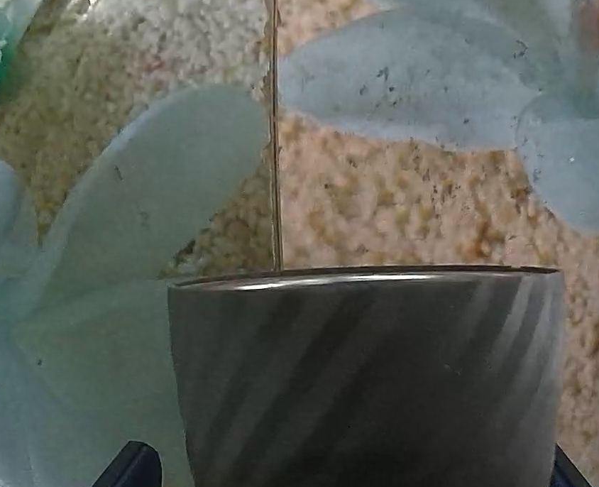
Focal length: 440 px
Question: Tell me how far into the scene the surface at [509, 14] sits, measured from the camera. In centimeters, please. Leave out the unit.
Answer: 12.6

Question: What's the range from the camera to the surface at [57, 276] (centimeters)? Leave out the unit.
Answer: 12.4

Question: distance from camera to the surface at [42, 414] (centimeters)? Leave out the unit.
Answer: 12.0

Question: Estimate the distance from the camera to the surface at [251, 243]. In centimeters, please. Leave out the unit.
Answer: 12.2

Question: Check whether the distance from the camera to the surface at [195, 100] is below 20 centimetres.
Answer: Yes

Question: What depth would a depth sensor at the camera report for the surface at [5, 293] (centimeters)? Leave out the unit.
Answer: 12.5

Question: What distance separates the surface at [26, 176] from the camera (centimeters)? Leave out the unit.
Answer: 12.8

